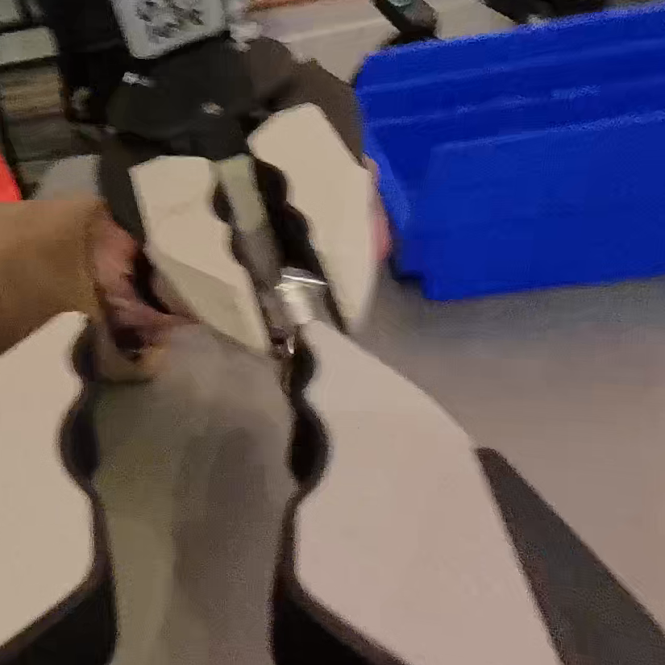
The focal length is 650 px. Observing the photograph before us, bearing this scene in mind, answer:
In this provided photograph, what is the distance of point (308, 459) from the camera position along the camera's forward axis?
0.105 meters

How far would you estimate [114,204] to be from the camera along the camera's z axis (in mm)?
208

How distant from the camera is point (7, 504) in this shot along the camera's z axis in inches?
2.94

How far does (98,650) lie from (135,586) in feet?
0.678

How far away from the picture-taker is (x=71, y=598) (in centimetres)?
6.5

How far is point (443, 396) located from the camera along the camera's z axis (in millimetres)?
351

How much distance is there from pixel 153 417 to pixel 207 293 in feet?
0.599

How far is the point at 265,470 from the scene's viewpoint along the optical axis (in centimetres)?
31.0

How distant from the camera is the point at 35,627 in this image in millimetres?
61

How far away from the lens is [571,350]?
1.244 feet

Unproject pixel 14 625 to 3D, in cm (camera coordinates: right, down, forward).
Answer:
(-3.3, 3.1, 6.1)

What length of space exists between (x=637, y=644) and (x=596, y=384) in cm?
29.8

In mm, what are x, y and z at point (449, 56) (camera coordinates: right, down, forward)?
(81, -207, 534)

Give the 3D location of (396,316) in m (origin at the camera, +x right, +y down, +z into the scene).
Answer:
(0.034, -0.008, 0.412)

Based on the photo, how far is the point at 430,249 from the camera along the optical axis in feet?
1.302
